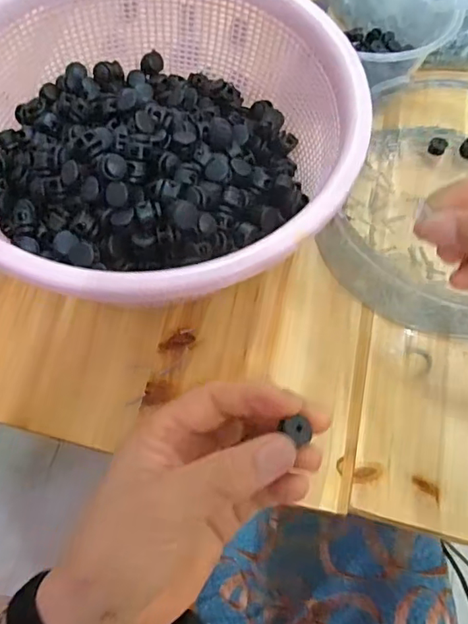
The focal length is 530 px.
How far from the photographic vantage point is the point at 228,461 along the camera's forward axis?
0.736 feet

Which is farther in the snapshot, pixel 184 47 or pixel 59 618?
pixel 184 47

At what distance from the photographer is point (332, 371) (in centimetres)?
36.5

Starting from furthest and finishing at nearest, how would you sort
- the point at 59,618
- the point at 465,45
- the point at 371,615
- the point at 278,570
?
the point at 278,570 → the point at 371,615 → the point at 465,45 → the point at 59,618

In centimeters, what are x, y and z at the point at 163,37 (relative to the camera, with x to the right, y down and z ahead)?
(-6.7, -25.6, 49.1)

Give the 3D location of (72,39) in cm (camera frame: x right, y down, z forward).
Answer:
(-15.0, -25.2, 47.8)

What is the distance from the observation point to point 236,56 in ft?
1.593

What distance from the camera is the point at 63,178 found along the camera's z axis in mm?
341

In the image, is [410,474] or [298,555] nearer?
[410,474]

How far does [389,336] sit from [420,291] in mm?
39

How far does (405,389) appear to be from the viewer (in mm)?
365

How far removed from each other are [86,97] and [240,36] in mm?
177

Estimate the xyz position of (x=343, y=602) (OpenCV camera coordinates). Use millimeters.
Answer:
(114, 306, 566)

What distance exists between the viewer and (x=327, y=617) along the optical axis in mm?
559

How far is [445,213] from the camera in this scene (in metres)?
0.246

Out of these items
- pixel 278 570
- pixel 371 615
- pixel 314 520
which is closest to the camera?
pixel 371 615

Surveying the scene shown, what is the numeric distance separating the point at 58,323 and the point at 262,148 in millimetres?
200

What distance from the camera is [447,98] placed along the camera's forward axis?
19.10 inches

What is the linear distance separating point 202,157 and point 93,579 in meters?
0.260

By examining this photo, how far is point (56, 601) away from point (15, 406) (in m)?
0.148

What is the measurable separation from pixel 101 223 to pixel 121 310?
7.0 cm

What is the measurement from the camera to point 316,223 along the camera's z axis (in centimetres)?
29.2
